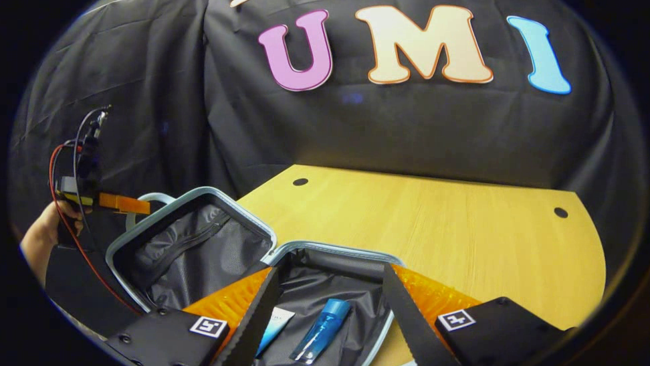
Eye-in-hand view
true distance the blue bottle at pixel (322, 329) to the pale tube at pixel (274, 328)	7.8 cm.
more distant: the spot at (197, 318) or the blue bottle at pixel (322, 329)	The blue bottle at pixel (322, 329).
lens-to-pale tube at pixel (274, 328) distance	25.8 cm.
